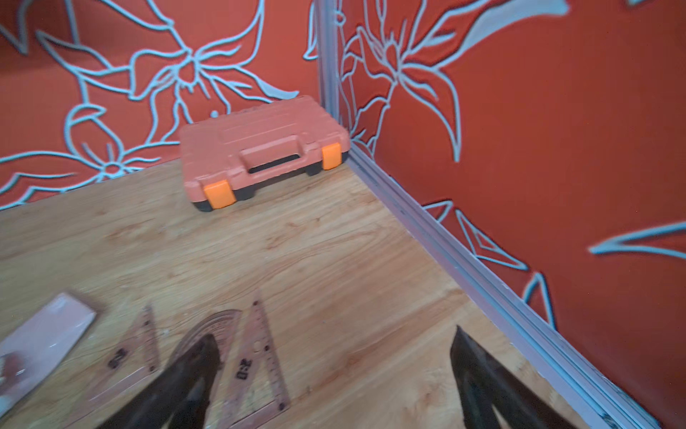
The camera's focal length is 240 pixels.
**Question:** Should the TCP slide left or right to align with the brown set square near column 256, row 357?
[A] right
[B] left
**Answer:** B

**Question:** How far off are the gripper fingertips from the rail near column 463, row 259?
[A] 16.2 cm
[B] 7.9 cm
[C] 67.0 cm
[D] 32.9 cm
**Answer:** D

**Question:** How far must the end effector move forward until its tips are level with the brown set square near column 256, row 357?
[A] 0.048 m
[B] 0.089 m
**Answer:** B

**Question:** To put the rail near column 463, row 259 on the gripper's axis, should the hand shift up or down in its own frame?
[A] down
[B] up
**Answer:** A

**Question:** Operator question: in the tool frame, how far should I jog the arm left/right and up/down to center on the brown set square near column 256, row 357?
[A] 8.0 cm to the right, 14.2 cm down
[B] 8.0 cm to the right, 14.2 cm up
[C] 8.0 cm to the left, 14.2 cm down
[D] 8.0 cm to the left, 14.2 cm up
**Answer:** C

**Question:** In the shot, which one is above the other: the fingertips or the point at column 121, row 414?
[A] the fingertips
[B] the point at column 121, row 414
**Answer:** A

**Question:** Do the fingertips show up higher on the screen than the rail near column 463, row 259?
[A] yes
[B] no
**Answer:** B

